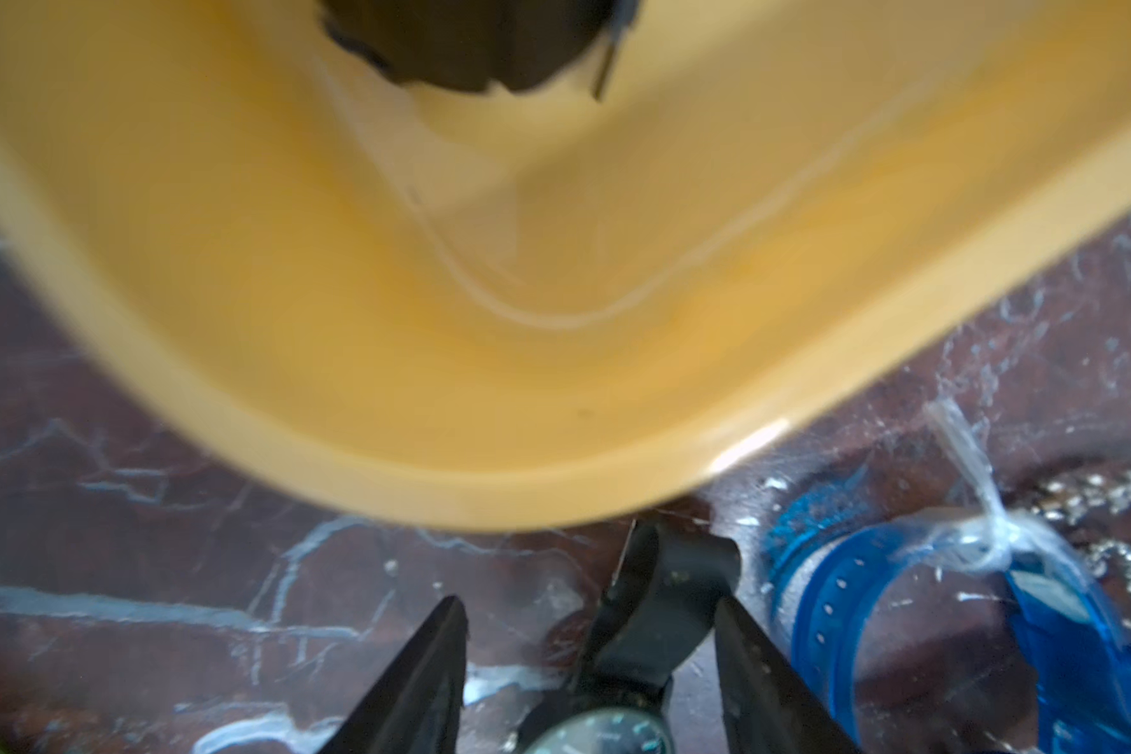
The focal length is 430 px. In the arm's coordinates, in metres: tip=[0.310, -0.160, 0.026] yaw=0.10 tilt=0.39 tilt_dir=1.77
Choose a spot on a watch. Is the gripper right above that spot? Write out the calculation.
Watch: at (595, 722)
Going straight down, the gripper lands at: (597, 583)
Error right in the image: about 0.000 m
Error up in the image: about -0.020 m
Image right, in the arm's axes = (cos(yaw), sin(yaw)) = (cos(0.10), sin(0.10)) = (0.995, 0.100)
Image up, in the arm's axes = (-sin(yaw), cos(yaw)) = (-0.100, 0.995)
Move = error right * image right + error up * image up = 0.000 * (0.995, 0.100) + (-0.020) * (-0.100, 0.995) = (0.002, -0.020) m
Goal = tip + move = (0.310, -0.160) + (0.002, -0.020) = (0.312, -0.180) m
Length of the move = sqrt(0.002^2 + (-0.020)^2) = 0.02010 m
Lined up (within 0.02 m)? 0.02010 >= 0.02, so no
